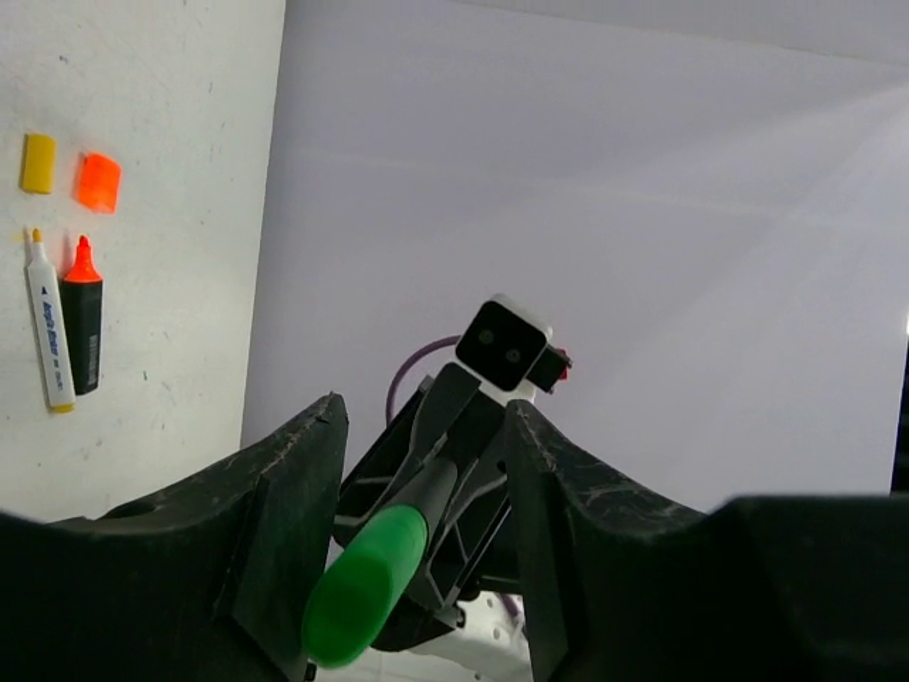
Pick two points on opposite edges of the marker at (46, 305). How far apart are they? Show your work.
Physical size: about 11.0 cm
Endpoints: (34, 229), (63, 411)
Size in the image = sqrt((63 - 34)^2 + (411 - 229)^2) = 184 px
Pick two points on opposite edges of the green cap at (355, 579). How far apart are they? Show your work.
Physical size: about 1.5 cm
Endpoints: (331, 565), (395, 604)
Size in the image = sqrt((395 - 331)^2 + (604 - 565)^2) = 75 px
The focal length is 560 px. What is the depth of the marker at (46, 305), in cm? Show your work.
Depth = focal length * physical size / size in the image = 560 * 11.0 / 184 = 33.5 cm
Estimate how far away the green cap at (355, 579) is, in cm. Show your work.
Depth = focal length * physical size / size in the image = 560 * 1.5 / 75 = 11.2 cm
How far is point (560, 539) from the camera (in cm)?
7.4
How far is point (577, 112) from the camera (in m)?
0.79
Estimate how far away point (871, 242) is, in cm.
80.5
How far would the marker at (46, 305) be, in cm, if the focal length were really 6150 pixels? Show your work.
Depth = focal length * physical size / size in the image = 6150 * 11.0 / 184 = 367.7 cm
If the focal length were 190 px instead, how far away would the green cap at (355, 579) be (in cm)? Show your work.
Depth = focal length * physical size / size in the image = 190 * 1.5 / 75 = 3.8 cm
